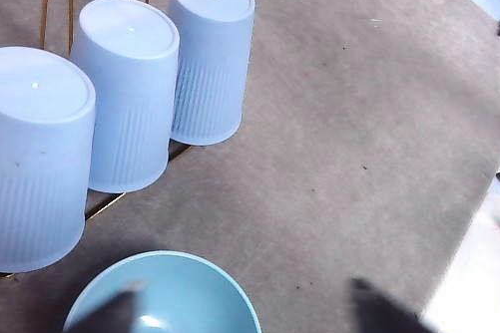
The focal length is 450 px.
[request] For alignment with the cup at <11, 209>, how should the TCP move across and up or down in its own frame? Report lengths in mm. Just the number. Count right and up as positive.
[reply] (-123, -24)
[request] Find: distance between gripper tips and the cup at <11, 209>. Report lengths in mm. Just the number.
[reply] 170
